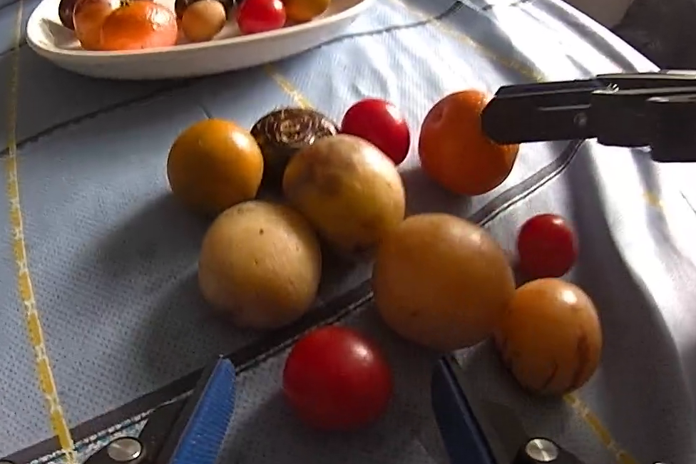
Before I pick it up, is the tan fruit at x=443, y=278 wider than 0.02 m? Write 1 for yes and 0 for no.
1
